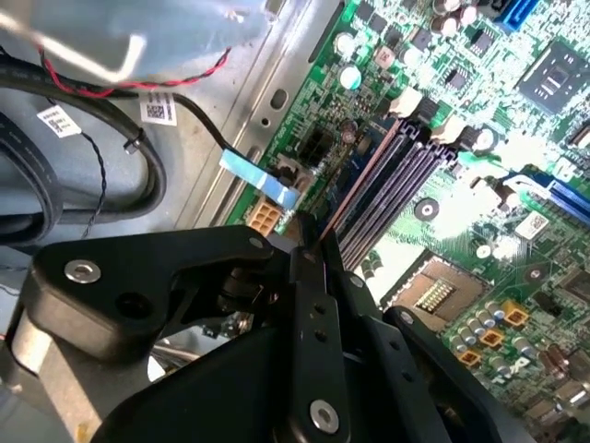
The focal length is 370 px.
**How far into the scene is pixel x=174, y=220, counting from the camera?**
Roughly 19.5 centimetres.

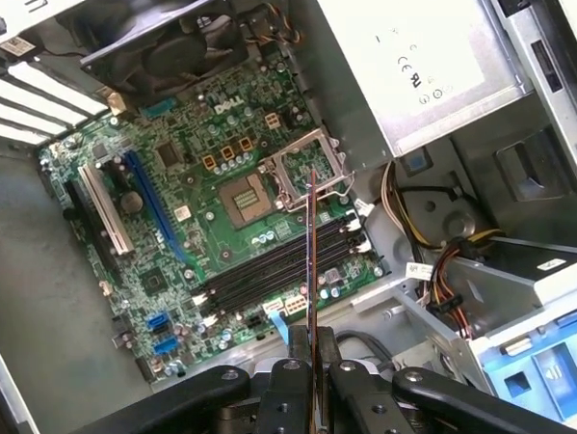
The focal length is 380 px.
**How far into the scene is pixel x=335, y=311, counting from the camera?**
Roughly 36.1 centimetres.

